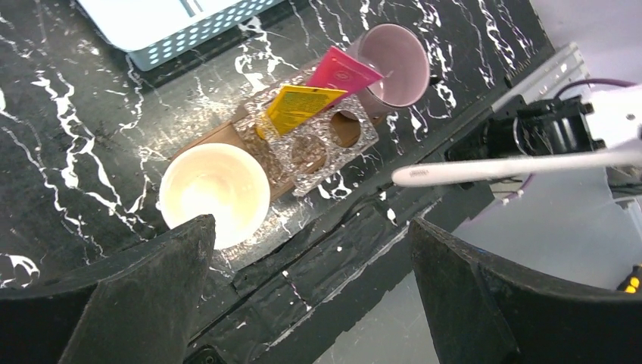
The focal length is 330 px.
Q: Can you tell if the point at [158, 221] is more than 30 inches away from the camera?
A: nope
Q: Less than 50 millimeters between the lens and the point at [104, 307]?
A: nope
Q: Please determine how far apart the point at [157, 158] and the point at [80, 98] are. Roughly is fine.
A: Around 9 centimeters.
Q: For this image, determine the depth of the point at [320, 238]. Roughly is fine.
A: I'd estimate 43 centimeters.
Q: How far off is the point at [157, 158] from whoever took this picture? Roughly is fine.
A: Roughly 35 centimeters.
